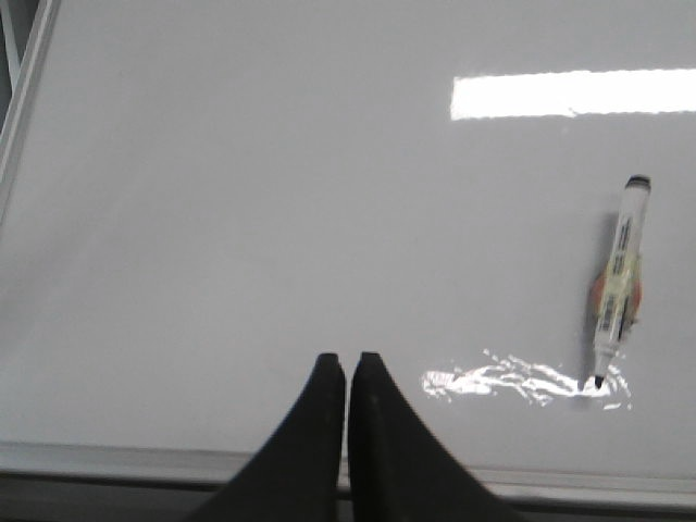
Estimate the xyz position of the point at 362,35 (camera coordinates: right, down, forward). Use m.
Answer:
(0.012, -0.169, 0.446)

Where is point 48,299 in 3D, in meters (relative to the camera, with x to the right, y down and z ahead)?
(-0.216, 0.043, 0.390)

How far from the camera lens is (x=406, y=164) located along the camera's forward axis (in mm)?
404

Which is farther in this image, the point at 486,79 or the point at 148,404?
the point at 486,79

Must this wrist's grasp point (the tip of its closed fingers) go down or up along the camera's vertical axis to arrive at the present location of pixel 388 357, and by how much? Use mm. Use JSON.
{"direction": "down", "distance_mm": 46}

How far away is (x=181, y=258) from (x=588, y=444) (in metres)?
0.300

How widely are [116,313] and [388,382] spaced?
33.4 centimetres

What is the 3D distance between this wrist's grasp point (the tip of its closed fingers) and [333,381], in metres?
0.020

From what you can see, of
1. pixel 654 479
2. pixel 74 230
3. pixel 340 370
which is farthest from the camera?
pixel 74 230

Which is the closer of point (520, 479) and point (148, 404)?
point (520, 479)

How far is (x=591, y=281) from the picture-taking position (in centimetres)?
36.7

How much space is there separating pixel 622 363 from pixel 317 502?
34.3 cm

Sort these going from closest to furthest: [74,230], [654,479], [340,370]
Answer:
[340,370], [654,479], [74,230]

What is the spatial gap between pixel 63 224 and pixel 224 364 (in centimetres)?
16.8

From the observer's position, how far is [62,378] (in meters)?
0.370

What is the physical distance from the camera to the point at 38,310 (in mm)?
387

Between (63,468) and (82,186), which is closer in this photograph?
(63,468)

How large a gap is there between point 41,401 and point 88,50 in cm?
28.9

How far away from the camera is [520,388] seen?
34.9 cm

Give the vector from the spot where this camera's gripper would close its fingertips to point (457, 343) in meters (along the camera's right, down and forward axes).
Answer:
(0.073, 0.037, 0.244)

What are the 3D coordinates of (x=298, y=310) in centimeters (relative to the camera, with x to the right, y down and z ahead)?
(-3.5, 5.0, 37.4)

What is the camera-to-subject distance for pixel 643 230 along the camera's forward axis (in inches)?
14.76

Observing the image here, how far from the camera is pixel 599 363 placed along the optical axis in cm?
33.5

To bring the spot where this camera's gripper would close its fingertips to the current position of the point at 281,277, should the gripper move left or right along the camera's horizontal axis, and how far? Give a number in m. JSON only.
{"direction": "left", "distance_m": 0.048}

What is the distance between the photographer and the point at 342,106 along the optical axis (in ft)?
1.393

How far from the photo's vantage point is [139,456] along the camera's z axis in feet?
1.148

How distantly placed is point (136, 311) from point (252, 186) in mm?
122
